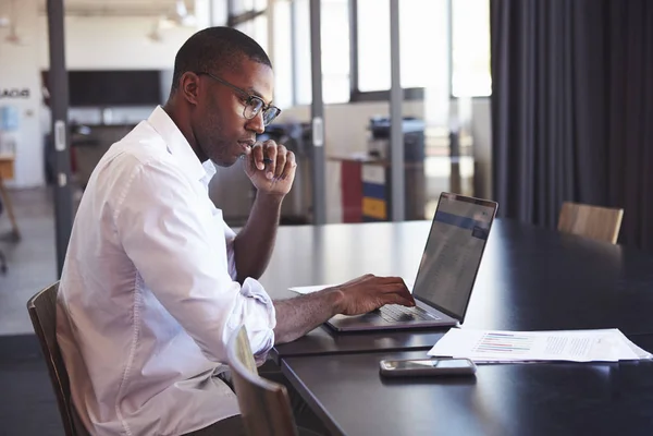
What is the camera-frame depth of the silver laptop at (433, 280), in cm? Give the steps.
Edge pixels: (326, 324), (497, 205)
Actual size across the line of sight ≈ 39.3 cm
Size in the image = √((497 - 326)² + (324 - 205)²) = 208 px
Focal length ≈ 1430 px
Depth = focal length × actual size / size in the image = 1430 × 39.3 / 208 = 270.2 cm
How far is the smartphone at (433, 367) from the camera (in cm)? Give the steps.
Edge pixels: (379, 369), (475, 366)
Actual size across the line of sight ≈ 15.1 cm
Size in the image = √((475 - 379)² + (369 - 366)²) = 96 px
Depth = focal length × actual size / size in the image = 1430 × 15.1 / 96 = 224.9 cm
